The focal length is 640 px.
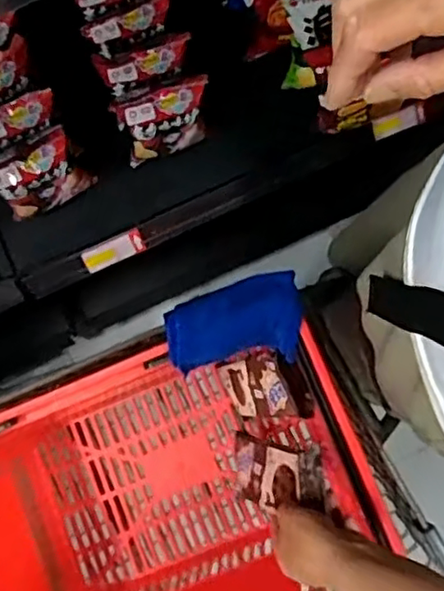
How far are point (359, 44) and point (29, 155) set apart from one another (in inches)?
23.48

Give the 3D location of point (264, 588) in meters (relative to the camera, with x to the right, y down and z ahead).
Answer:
(0.046, 0.308, 0.751)

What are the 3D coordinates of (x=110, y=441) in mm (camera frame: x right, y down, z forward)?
(-149, 188, 897)

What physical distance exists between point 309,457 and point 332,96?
394mm

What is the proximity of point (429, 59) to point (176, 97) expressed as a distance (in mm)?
550

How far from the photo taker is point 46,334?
1283mm

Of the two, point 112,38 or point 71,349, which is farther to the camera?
point 71,349

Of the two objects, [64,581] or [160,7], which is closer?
[160,7]

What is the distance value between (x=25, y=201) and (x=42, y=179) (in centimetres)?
5.2

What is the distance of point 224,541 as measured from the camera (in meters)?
0.878

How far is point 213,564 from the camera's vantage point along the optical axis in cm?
87.1

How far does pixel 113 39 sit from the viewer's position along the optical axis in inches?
32.39

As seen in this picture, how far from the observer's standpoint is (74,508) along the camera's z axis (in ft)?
2.979

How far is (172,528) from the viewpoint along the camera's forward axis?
0.901 metres

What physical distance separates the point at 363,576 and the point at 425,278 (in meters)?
0.222

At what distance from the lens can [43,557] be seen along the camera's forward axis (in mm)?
905

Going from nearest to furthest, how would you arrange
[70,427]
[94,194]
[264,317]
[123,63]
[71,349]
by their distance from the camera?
[264,317] < [123,63] < [70,427] < [94,194] < [71,349]

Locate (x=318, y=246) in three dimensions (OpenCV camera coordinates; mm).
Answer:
(195, -103, 1289)

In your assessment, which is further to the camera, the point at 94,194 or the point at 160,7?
the point at 94,194

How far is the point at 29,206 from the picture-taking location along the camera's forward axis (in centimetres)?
86.4

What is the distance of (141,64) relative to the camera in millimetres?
803

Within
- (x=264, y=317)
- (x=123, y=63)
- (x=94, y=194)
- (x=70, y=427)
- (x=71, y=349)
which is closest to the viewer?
(x=264, y=317)

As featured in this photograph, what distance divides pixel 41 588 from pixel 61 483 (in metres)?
0.127
